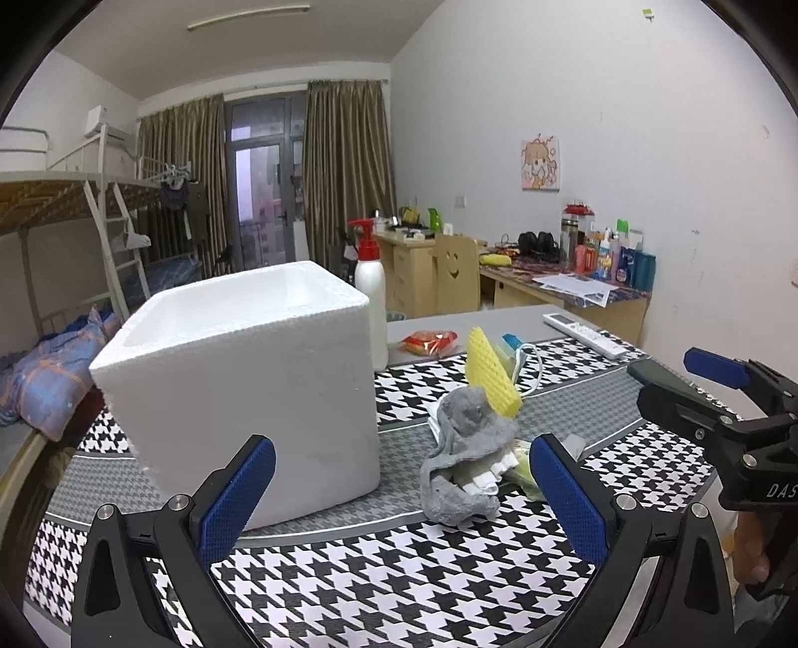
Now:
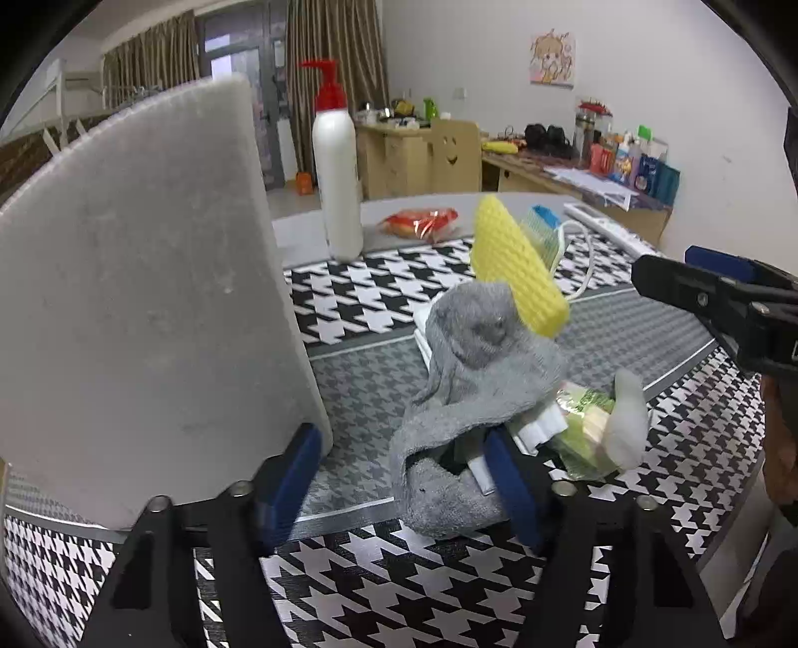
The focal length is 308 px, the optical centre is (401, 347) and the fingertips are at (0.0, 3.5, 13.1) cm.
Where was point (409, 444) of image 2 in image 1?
[431, 466]
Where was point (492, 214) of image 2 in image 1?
[477, 342]
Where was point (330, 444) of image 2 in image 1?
[378, 483]
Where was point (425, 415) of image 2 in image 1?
[437, 457]
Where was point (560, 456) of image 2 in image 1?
[521, 487]
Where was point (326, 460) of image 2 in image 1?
[374, 492]
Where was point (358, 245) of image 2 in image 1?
[385, 361]
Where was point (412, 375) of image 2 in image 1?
[426, 446]
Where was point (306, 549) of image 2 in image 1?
[363, 541]
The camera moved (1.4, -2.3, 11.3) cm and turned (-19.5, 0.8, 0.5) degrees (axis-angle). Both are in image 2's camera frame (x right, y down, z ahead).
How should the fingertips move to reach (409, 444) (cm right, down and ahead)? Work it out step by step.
Match in image 1: (431, 466)
Lens distortion: too large to triangulate
Depth ≈ 10.4 cm
Right of the camera = (x − centre x) × depth / focal length = (409 − 401) × 10.4 / 308 = 0.3 cm
Down from the camera = (y − centre y) × depth / focal length = (444 − 347) × 10.4 / 308 = 3.3 cm
Offset = (right, down, depth) − fingertips = (0.3, 3.3, 10.4) − (0.0, 3.5, 13.1) = (0.3, -0.2, -2.7) cm
Would closing now pinch that exact spot? maybe
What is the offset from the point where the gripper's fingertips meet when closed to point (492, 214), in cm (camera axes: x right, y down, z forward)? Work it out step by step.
Match in image 1: (477, 342)
Lens distortion: too large to triangulate
Depth ≈ 14.3 cm
Right of the camera ≈ 4.7 cm
Down from the camera ≈ -6.8 cm
Offset = (right, down, depth) − fingertips = (4.7, -6.8, 14.3) − (0.0, 3.5, 13.1) = (4.7, -10.3, 1.2) cm
Would closing now pinch that exact spot? no
